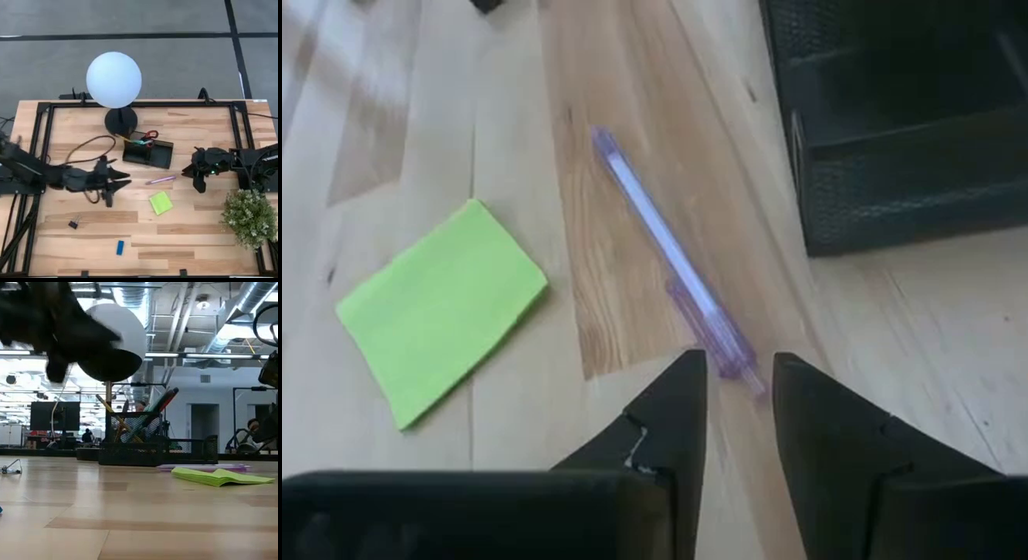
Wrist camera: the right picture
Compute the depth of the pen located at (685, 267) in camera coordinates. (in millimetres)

184 millimetres from the camera.

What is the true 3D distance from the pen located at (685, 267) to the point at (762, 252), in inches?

Straight line: 1.1 inches.

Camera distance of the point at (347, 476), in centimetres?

About 3.7 centimetres from the camera.

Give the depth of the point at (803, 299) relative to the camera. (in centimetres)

The camera is 16.3 centimetres from the point at (803, 299).

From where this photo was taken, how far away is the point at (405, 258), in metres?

Roughly 0.230 metres from the viewpoint.

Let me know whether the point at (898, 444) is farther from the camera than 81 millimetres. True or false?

False

